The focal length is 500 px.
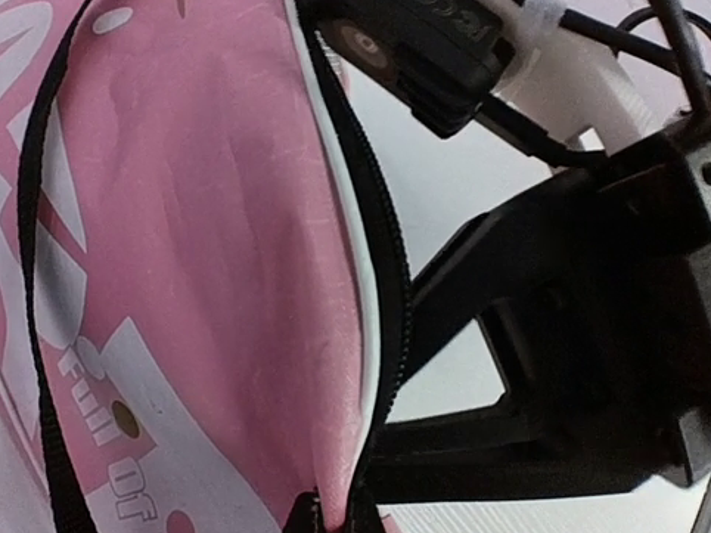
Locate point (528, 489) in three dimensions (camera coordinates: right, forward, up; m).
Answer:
(0.038, 0.098, -0.048)

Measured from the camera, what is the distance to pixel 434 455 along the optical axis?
0.105 meters

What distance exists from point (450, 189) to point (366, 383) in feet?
0.966

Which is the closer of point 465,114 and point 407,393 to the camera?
point 465,114

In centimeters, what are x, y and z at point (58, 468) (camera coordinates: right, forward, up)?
(-11.8, 16.6, -8.2)

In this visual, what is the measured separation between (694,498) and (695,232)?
424 mm

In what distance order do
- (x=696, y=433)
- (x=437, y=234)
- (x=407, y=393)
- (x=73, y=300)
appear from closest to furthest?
(x=696, y=433), (x=73, y=300), (x=407, y=393), (x=437, y=234)

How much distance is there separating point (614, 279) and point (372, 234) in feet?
0.161

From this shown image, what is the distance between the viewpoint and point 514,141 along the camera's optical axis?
0.119 meters

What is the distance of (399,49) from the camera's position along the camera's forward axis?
0.356ft

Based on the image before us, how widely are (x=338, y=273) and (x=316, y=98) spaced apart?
36 millimetres

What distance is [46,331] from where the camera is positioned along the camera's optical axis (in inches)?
7.23

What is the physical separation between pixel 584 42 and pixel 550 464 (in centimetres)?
9.1

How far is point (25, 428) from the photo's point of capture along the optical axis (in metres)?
0.181

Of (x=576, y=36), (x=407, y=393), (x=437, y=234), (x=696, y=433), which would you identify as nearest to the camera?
(x=696, y=433)

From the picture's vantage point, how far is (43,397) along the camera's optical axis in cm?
17.8

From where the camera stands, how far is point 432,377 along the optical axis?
0.286 metres

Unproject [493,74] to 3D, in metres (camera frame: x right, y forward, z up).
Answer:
(0.031, 0.102, 0.042)

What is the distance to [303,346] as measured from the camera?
0.286 feet

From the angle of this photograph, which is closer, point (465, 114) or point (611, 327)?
point (611, 327)

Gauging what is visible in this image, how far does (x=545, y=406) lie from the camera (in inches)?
4.03

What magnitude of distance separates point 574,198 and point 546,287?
1.9 centimetres

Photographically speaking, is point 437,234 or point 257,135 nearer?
point 257,135
